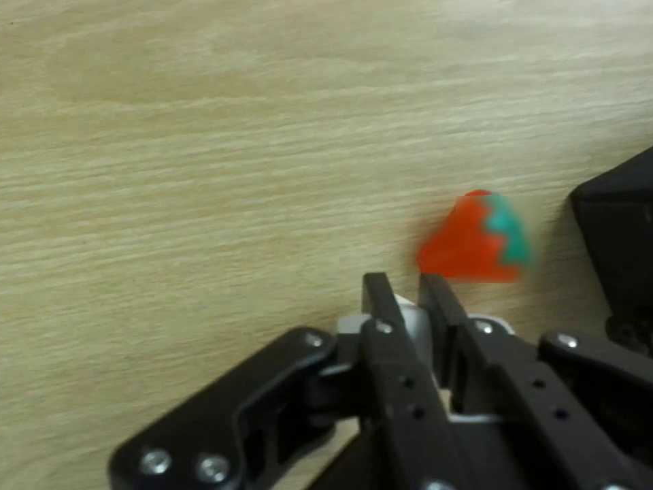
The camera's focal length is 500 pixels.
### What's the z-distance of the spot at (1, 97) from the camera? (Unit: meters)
0.232

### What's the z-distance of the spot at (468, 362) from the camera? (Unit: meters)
0.123

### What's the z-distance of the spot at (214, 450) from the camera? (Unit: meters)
0.086

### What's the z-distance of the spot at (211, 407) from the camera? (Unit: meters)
0.096

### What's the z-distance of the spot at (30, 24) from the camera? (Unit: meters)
0.231

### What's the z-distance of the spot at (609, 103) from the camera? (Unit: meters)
0.265

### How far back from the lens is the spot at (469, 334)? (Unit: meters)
0.126

